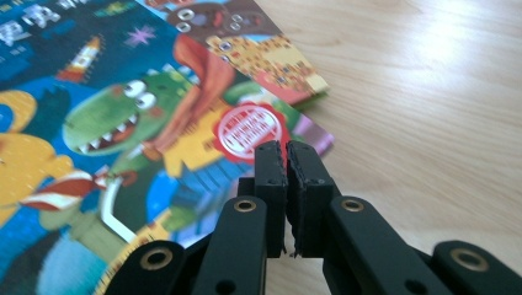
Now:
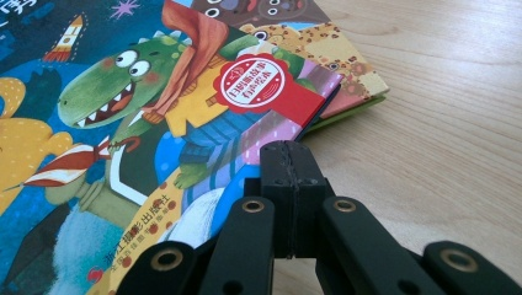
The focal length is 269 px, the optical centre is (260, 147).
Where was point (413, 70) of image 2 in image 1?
[351, 74]
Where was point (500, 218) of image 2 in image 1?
[415, 182]
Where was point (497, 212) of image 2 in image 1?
[413, 178]
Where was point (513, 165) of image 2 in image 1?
[425, 143]
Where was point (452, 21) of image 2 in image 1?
[381, 35]
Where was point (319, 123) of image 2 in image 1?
hidden
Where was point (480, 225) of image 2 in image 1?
[401, 189]
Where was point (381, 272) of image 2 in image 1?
on the gripper
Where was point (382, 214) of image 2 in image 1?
hidden
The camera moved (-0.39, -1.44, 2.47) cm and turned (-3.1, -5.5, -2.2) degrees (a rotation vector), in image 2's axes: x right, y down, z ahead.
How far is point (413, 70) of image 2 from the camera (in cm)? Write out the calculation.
Match in image 1: (351, 74)
Lens distortion: small
Corrected for the turn = (351, 74) rotated by (3.1, 5.5, 2.2) degrees = (386, 59)
Parallax in x = 386 − 413 = -27 px
Pixels from centre = 386 − 260 = 126 px
Depth = (focal length × move right − pixels from centre × move ahead) / parallax = (269 × (-0.39) − 126 × 2.47) / (-27) = (-104.91 − 311.22) / (-27) = -416.13 / (-27) = 15.4 cm
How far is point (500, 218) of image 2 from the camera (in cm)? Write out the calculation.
Match in image 1: (415, 182)
Lens distortion: small
Corrected for the turn = (415, 182) rotated by (3.1, 5.5, 2.2) degrees = (449, 176)
Parallax in x = 449 − 500 = -51 px
Pixels from centre = 449 − 260 = 189 px
Depth = (focal length × move right − pixels from centre × move ahead) / parallax = (269 × (-0.39) − 189 × 2.47) / (-51) = (-104.91 − 466.83) / (-51) = -571.74 / (-51) = 11.2 cm
